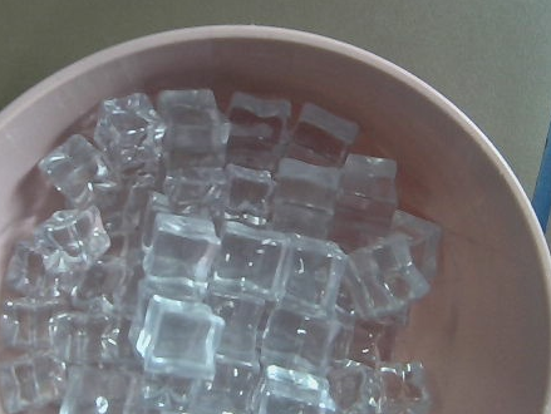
[request] Roughly how far is the point at (8, 28) from the point at (63, 306) in the actual scene (millimetres)? No need to be exact. Return JSON.
[reply] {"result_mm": 123}
[request] How far away does the point at (503, 310) sit from the point where this was shot (millimetres)? No need to be exact. Return JSON.
[reply] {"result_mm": 206}
[request] From the camera, how far is the point at (63, 306) (millimetres)? No need to be exact. Return JSON.
[reply] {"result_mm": 215}
[request] Is it the point at (382, 236) or the point at (247, 53) that's closer to the camera? Return JSON.
[reply] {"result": "point at (247, 53)"}
